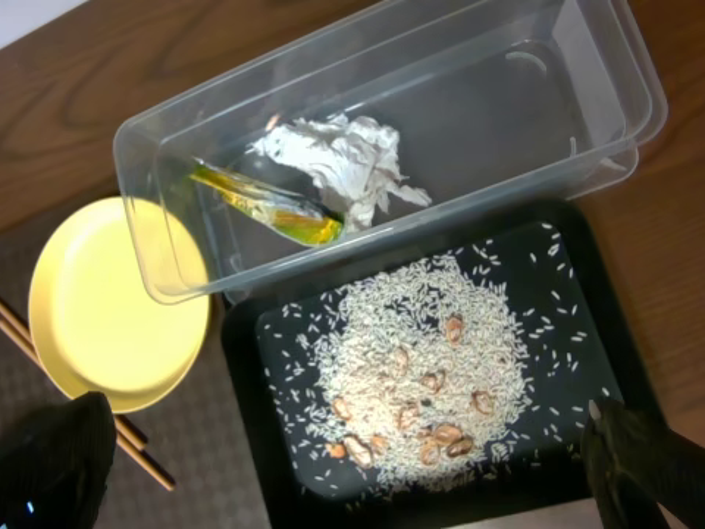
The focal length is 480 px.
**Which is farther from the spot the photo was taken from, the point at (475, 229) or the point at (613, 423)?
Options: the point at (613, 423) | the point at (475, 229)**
the point at (475, 229)

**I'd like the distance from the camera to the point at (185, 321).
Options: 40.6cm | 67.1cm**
40.6cm

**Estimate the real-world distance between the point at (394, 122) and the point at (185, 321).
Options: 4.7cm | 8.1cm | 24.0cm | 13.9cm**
24.0cm

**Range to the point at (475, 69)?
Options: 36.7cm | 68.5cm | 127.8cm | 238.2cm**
36.7cm

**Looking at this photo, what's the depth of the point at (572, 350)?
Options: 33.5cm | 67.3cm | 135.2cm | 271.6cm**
33.5cm

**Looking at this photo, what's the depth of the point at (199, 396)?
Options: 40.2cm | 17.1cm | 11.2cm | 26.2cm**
40.2cm

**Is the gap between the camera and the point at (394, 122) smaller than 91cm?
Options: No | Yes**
Yes

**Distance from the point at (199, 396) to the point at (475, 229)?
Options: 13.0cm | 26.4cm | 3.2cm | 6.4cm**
26.4cm

